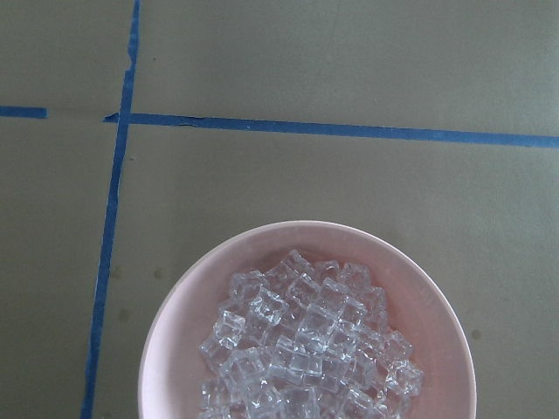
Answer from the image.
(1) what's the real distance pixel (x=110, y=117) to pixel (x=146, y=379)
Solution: About 9.3 in
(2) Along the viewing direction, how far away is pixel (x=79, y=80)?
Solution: About 14.8 in
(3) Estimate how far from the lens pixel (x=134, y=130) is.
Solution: About 14.5 in
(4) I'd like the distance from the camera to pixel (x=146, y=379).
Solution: About 9.8 in
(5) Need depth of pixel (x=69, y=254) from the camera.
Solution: About 14.0 in
